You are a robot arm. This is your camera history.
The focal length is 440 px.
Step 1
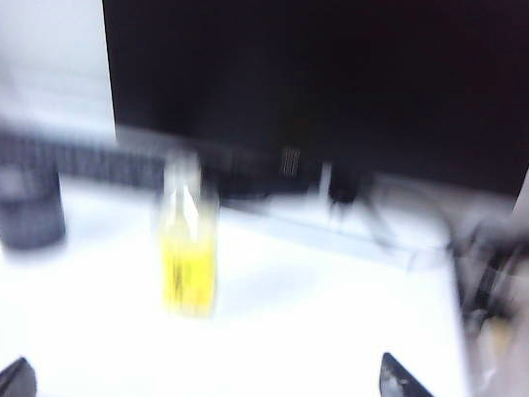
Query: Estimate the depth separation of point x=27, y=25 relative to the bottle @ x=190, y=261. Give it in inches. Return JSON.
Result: {"value_in": 13}
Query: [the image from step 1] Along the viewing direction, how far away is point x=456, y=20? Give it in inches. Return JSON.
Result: {"value_in": 18}
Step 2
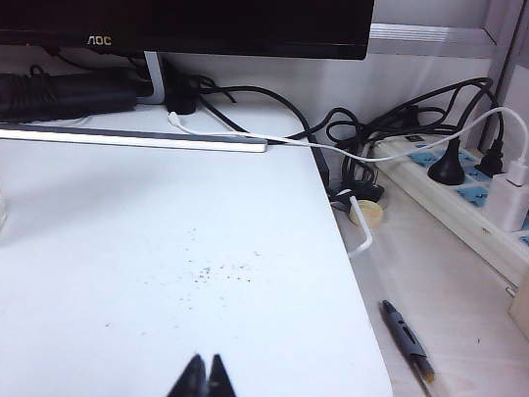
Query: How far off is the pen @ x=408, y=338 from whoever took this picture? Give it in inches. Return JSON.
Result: {"value_in": 13}
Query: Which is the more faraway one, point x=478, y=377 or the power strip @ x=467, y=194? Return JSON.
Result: {"value": "power strip @ x=467, y=194"}
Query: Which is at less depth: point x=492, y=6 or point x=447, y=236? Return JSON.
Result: {"value": "point x=447, y=236"}
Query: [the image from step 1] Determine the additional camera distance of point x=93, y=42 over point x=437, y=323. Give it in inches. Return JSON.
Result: {"value_in": 10}
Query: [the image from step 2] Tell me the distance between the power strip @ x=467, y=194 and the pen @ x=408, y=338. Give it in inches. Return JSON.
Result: {"value_in": 8}
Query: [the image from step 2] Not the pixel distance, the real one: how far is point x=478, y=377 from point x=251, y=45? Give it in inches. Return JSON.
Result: {"value_in": 14}
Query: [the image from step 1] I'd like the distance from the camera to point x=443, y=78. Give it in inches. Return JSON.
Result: {"value_in": 19}
